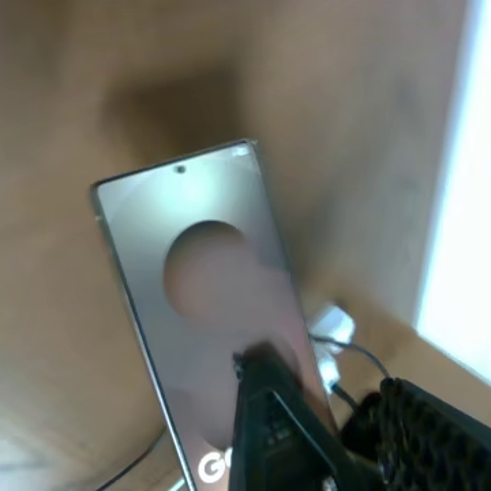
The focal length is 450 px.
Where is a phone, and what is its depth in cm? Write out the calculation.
Location: (186, 220)
Endpoints: (140, 341), (297, 295)
Apparent size = sqrt((297 - 140)^2 + (341 - 295)^2) = 164 px
Real size: about 7.0 cm
Depth = focal length * real size / apparent size = 450 * 7.0 / 164 = 19.2 cm
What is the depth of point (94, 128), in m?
0.223
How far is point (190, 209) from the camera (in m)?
0.177
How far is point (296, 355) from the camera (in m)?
0.198
